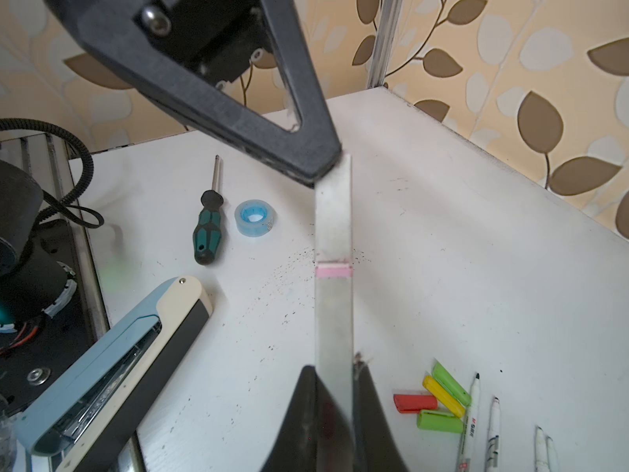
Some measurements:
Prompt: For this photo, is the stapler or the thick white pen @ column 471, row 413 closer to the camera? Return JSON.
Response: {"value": "stapler"}

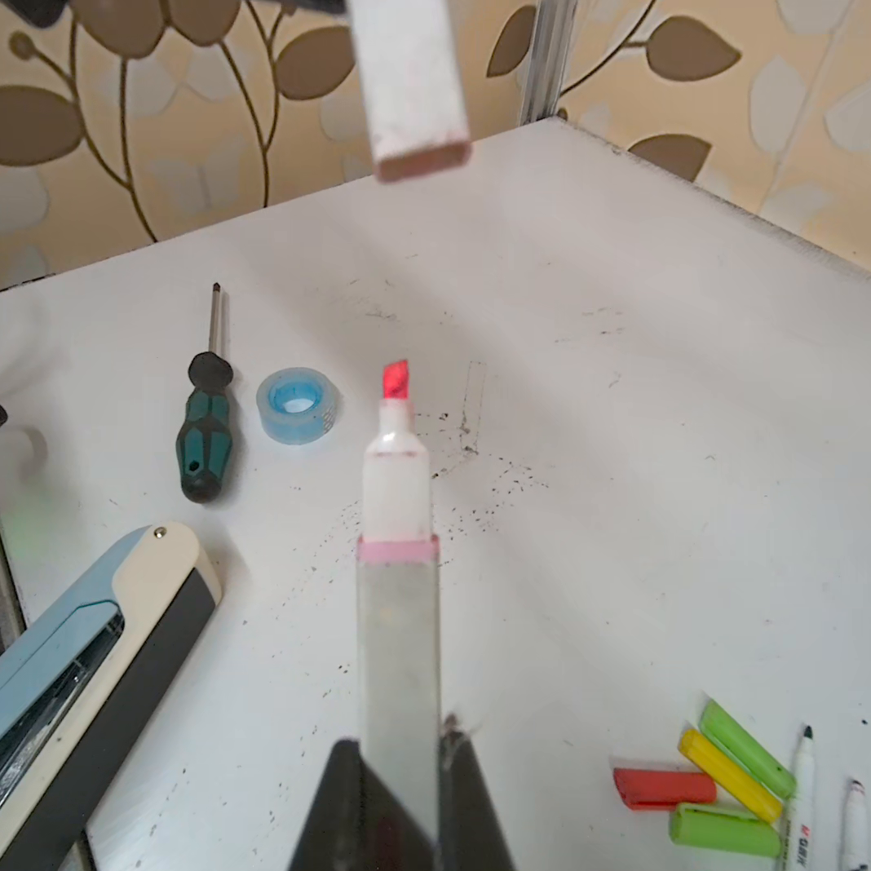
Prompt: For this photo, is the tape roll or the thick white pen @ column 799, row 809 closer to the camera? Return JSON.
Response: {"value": "thick white pen"}

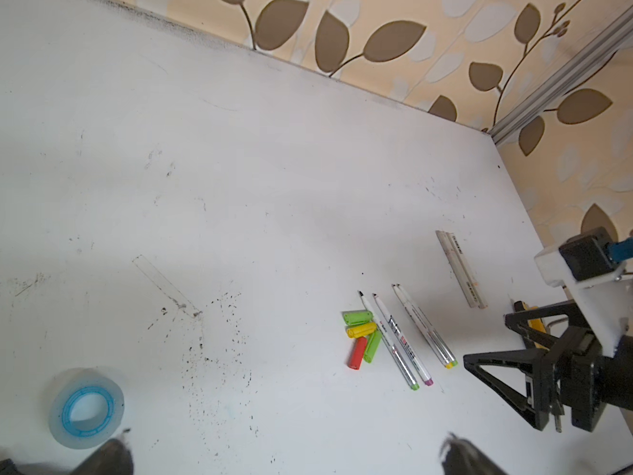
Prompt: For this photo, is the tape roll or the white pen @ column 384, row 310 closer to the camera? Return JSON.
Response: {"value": "tape roll"}

